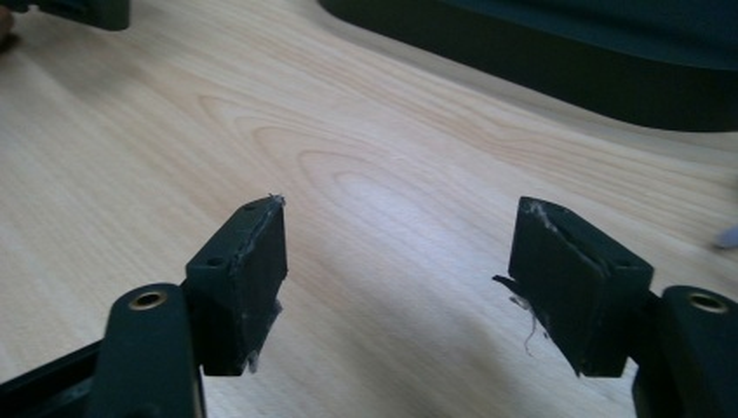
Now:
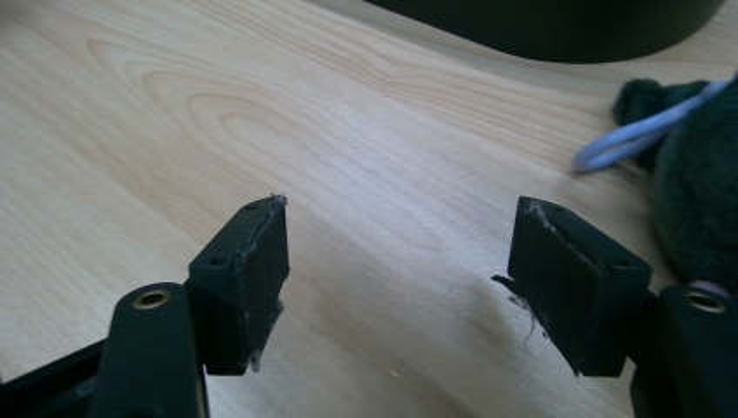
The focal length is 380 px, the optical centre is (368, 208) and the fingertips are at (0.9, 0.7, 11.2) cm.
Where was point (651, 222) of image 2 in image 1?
out of view
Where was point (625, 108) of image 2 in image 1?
out of view
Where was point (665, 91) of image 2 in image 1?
out of view
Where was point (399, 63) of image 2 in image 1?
[508, 127]
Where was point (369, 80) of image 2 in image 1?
[480, 144]
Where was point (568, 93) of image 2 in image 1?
[691, 162]
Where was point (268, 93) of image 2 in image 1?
[379, 152]
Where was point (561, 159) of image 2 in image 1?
[697, 233]
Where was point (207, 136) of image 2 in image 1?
[322, 193]
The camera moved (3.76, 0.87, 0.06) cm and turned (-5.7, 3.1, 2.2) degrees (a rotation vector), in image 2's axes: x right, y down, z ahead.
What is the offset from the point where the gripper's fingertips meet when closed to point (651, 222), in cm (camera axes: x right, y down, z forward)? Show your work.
Same point in image 1: out of view, so can't triangulate
Estimated depth ≈ 12.3 cm
Right of the camera = (x - centre x) · depth / focal length = (651 - 368) · 12.3 / 380 = 9.2 cm
Down from the camera = (y - centre y) · depth / focal length = (222 - 208) · 12.3 / 380 = 0.5 cm
From the fingertips = (right, down, depth) - fingertips = (9.2, 0.5, 12.3) - (0.9, 0.7, 11.2) = (8.3, -0.2, 1.1) cm
Between the fingers? no
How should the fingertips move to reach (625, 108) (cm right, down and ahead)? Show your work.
Same point in image 1: out of view, so can't triangulate
Estimated depth ≈ 13.7 cm
Right of the camera = (x - centre x) · depth / focal length = (625 - 368) · 13.7 / 380 = 9.3 cm
Down from the camera = (y - centre y) · depth / focal length = (108 - 208) · 13.7 / 380 = -3.6 cm
From the fingertips = (right, down, depth) - fingertips = (9.3, -3.6, 13.7) - (0.9, 0.7, 11.2) = (8.4, -4.3, 2.5) cm
Between the fingers? no
